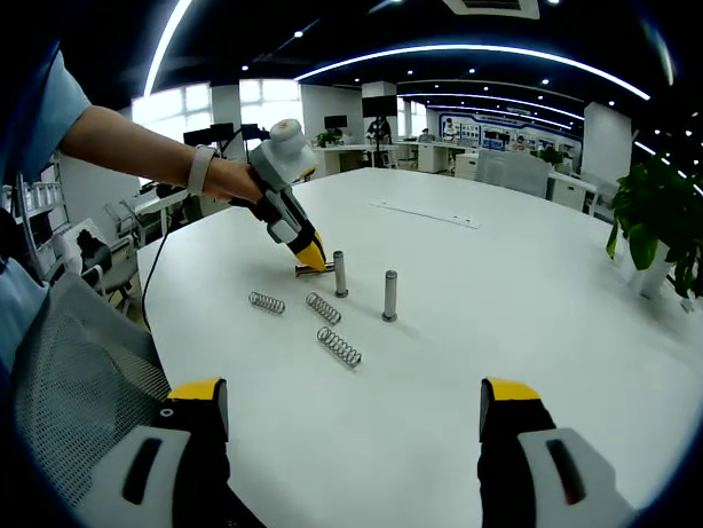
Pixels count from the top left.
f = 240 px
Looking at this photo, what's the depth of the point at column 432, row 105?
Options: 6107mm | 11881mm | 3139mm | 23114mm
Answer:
6107mm
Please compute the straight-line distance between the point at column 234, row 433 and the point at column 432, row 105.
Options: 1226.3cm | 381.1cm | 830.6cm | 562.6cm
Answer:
830.6cm
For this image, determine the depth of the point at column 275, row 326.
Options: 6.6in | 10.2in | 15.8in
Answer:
10.2in
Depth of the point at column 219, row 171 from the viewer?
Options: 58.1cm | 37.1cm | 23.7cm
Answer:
23.7cm
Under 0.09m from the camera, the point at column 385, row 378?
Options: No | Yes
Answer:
No
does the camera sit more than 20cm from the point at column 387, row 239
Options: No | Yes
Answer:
Yes
